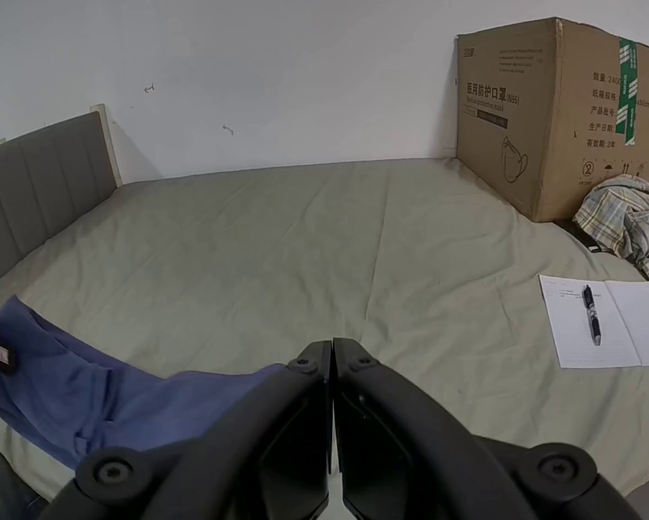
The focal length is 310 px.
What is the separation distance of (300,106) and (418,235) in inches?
28.81

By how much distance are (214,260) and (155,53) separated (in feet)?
3.185

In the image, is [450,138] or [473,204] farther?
[450,138]

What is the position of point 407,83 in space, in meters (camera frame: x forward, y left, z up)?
(1.017, -0.311, 0.651)

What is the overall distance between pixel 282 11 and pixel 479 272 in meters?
1.068

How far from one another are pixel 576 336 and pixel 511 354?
12.1 cm

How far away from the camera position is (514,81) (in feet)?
2.064

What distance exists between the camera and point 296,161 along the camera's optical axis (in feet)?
3.939

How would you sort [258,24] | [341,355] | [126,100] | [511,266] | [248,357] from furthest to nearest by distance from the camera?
[126,100] → [258,24] → [511,266] → [248,357] → [341,355]

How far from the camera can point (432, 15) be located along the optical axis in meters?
0.857

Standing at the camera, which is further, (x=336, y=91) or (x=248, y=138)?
(x=248, y=138)

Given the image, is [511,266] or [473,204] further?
[473,204]

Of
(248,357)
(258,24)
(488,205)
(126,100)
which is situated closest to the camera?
(248,357)

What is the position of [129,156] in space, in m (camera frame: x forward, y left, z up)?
(1.193, 0.888, 0.429)

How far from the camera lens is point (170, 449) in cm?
6.0

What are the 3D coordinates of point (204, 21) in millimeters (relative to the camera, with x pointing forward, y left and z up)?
(892, 473, 870)

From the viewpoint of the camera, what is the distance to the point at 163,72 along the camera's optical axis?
0.997 m

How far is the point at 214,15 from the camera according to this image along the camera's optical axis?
880 millimetres

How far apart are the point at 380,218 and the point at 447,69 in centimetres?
73.2

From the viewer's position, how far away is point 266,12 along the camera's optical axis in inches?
34.61

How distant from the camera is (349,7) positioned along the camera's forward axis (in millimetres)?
862

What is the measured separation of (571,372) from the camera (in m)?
0.325

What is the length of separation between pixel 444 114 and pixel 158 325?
117.3 centimetres
